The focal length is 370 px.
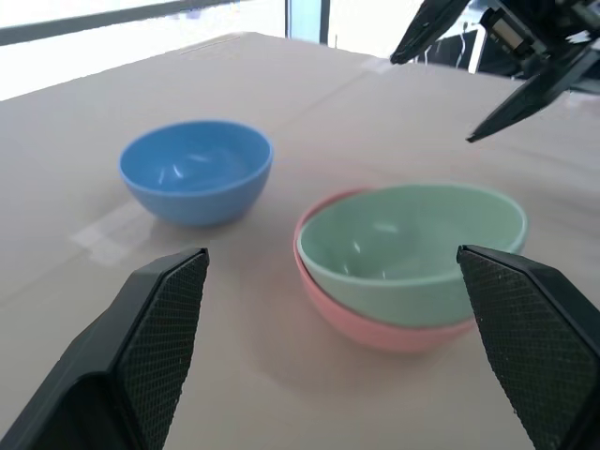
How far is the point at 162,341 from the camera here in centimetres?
7.1

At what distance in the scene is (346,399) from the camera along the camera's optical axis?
215mm

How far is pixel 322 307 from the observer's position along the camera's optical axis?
0.705 feet

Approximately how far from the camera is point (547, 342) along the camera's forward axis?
67 millimetres

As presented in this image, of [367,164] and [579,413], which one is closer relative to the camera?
[579,413]

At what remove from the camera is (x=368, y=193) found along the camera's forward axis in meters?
0.276

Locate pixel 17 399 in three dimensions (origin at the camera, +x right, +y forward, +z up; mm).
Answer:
(-170, 219, -104)

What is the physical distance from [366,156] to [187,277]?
376 millimetres

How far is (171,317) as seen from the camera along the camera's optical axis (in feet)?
0.247

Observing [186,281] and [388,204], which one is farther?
[388,204]

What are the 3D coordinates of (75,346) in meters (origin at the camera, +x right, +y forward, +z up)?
(-0.038, 0.062, -0.020)

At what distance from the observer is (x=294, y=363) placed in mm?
233

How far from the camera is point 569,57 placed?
22.7 centimetres

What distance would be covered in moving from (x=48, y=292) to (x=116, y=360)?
0.913 ft

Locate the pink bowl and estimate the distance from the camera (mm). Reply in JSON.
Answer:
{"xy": [375, 327], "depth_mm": 197}

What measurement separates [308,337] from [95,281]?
174mm

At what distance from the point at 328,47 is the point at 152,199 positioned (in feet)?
2.120

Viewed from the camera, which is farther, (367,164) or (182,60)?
(182,60)
